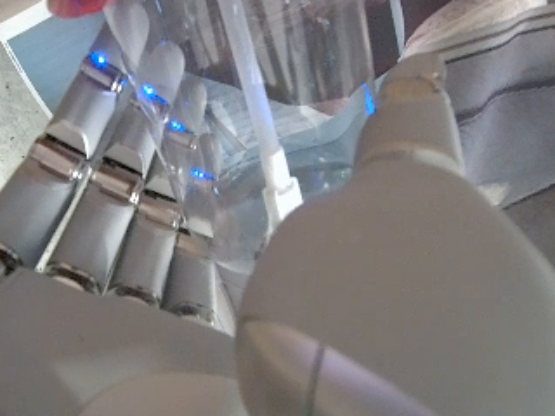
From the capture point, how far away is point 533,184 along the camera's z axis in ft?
1.624

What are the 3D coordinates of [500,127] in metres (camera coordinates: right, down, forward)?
(0.229, -0.080, 0.478)

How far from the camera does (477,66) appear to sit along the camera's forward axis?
431 millimetres

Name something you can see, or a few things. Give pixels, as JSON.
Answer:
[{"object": "clear dispenser bottle", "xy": [287, 21]}]

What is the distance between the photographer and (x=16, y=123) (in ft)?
1.545

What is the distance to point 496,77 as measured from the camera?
0.447m

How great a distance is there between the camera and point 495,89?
454 mm

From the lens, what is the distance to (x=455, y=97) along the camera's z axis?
43.8 cm

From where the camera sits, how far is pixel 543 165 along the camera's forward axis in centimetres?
48.7

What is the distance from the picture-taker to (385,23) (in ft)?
1.214
